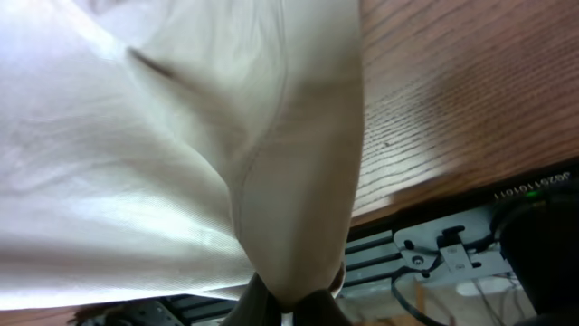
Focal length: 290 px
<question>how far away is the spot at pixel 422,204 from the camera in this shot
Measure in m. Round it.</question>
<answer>The camera is 0.24 metres from the spot at pixel 422,204.</answer>
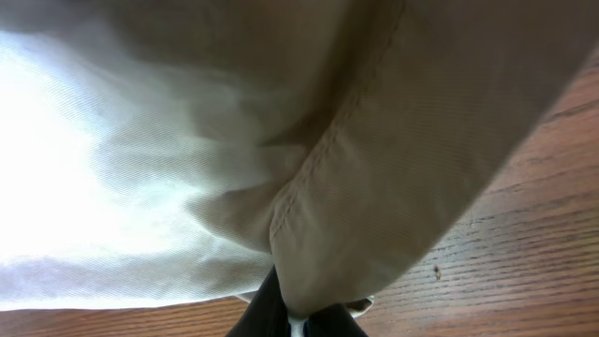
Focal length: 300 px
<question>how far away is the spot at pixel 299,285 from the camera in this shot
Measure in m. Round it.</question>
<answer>The camera is 0.08 metres from the spot at pixel 299,285.</answer>
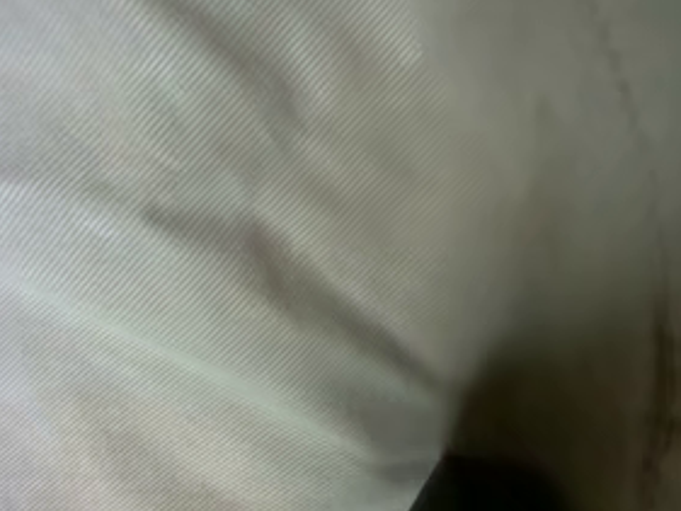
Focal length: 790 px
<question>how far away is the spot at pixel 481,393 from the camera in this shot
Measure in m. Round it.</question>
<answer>The camera is 0.08 metres from the spot at pixel 481,393.</answer>
